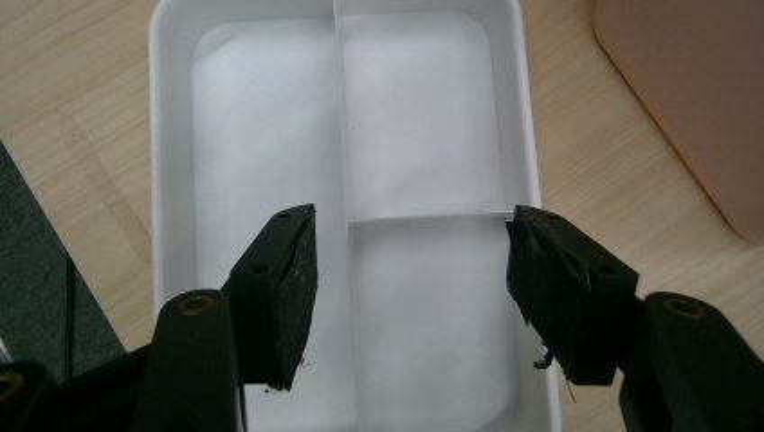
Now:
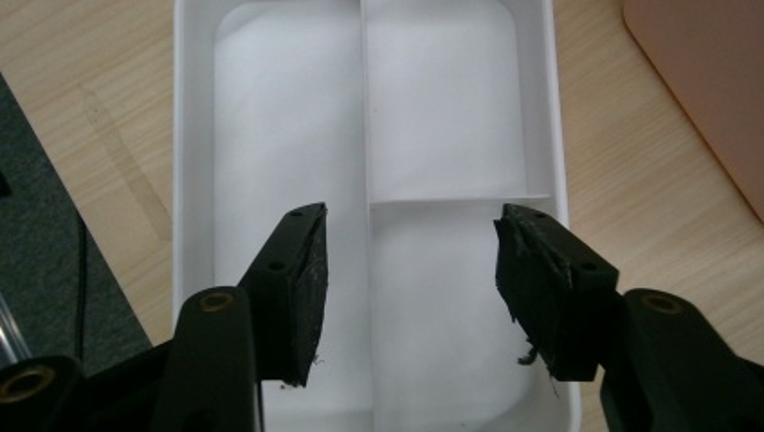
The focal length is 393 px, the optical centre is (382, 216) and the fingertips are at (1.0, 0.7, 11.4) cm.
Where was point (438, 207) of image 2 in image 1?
[419, 223]
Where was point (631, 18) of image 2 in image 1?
[602, 32]
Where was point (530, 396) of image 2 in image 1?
[514, 406]
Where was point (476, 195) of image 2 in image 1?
[455, 210]
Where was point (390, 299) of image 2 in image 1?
[373, 313]
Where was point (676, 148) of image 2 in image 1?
[648, 158]
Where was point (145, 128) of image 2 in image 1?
[123, 151]
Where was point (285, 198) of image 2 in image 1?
[265, 212]
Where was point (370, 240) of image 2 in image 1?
[351, 255]
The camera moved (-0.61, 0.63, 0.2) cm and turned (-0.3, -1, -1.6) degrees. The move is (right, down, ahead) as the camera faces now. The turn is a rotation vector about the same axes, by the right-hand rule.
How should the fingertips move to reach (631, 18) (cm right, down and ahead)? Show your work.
Same point in image 1: (602, 32)
Lens distortion: small
With the camera's turn undone = (602, 32) rotated by (0.3, 1, 1.6) degrees = (617, 34)
Shift in y = 34 - 18 = 16 px
Pixels from centre = 34 - 216 = -182 px
Depth = (focal length * move down - pixels from centre * move ahead) / shift = (393 * 0.63 - (-182) * 0.2) / 16 = (247.59 - (-36.4)) / 16 = 283.99 / 16 = 17.7 cm
Right of the camera ≈ 11.4 cm
Down from the camera ≈ -9.0 cm
From the fingertips = (right, down, depth) - fingertips = (11.4, -9.0, 17.7) - (1.0, 0.7, 11.4) = (10.4, -9.7, 6.3) cm
Would closing now pinch that exact spot? no
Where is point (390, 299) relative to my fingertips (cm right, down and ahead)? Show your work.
Same point in image 1: (373, 313)
Lens distortion: small
With the camera's turn undone = (373, 313) rotated by (0.3, 1, 1.6) degrees = (377, 311)
Shift in x = 377 - 390 = -13 px
Pixels from centre = 377 - 382 = -5 px
Depth = (focal length * move right - pixels from centre * move ahead) / shift = (393 * (-0.61) - (-5) * 0.2) / (-13) = (-239.73 - (-1)) / (-13) = -238.73 / (-13) = 18.4 cm
Right of the camera = (x - centre x) * depth / focal length = (390 - 382) * 18.4 / 393 = 0.4 cm
Down from the camera = (y - centre y) * depth / focal length = (299 - 216) * 18.4 / 393 = 3.9 cm
From the fingertips = (right, down, depth) - fingertips = (0.4, 3.9, 18.4) - (1.0, 0.7, 11.4) = (-0.6, 3.2, 7.0) cm
Would closing now pinch that exact spot? no
